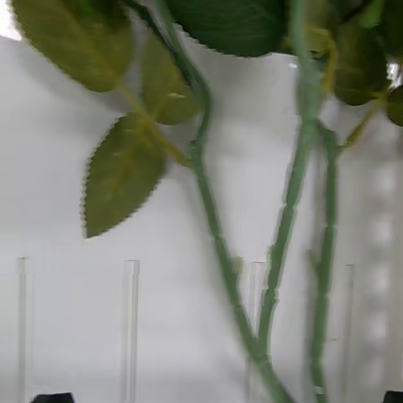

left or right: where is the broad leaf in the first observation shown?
left
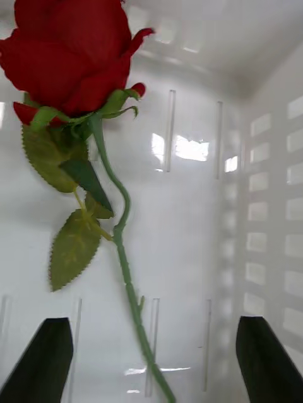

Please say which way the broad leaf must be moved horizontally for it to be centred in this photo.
right
